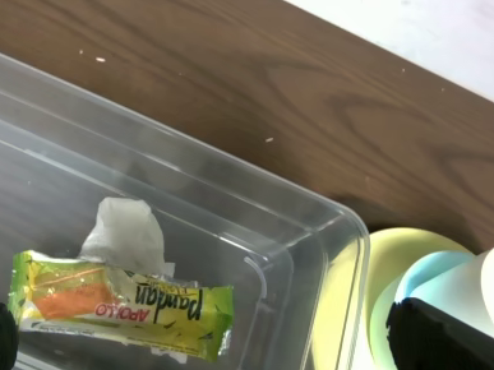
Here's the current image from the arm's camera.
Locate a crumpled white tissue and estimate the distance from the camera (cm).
(128,234), 27 centimetres

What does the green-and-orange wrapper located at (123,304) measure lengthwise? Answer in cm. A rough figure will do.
Approximately 13 centimetres.

